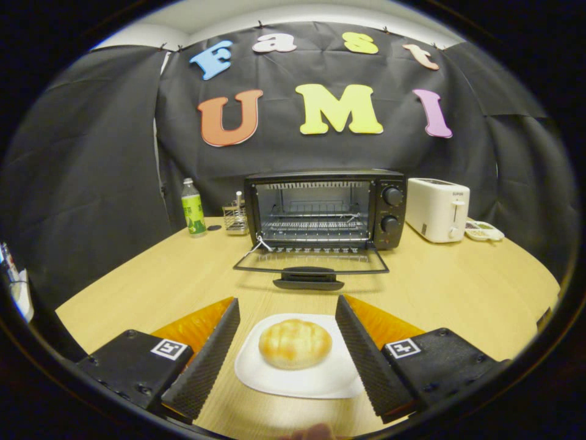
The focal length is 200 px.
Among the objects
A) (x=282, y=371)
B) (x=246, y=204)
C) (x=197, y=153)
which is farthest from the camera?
(x=197, y=153)

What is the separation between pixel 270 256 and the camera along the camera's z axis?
42.8cm

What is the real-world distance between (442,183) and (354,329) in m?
0.57

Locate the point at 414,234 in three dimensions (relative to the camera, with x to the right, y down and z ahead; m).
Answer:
(0.327, 0.043, 0.468)

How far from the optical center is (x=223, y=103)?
0.73 metres

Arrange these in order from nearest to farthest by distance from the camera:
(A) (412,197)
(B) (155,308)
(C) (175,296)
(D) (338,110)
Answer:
1. (B) (155,308)
2. (C) (175,296)
3. (A) (412,197)
4. (D) (338,110)

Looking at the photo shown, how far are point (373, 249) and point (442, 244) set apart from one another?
0.21 metres

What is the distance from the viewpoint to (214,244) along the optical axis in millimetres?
520

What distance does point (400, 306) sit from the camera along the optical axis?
234mm

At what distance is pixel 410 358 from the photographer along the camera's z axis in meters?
0.05

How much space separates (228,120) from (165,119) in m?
0.35

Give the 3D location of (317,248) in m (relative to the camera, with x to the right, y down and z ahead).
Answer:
(0.052, 0.070, 0.425)

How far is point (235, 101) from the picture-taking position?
2.374ft

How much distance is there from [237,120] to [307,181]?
611 millimetres

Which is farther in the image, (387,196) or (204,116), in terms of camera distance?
(204,116)

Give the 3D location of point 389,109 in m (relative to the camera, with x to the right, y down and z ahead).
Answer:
(0.416, -0.554, 0.661)

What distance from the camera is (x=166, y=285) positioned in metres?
0.32

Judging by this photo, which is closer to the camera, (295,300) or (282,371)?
(282,371)

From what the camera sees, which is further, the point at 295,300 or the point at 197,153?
the point at 197,153

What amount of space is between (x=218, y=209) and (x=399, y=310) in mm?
803

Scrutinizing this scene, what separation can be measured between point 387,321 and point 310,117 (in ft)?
2.72

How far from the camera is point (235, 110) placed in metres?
0.73

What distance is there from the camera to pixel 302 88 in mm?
696
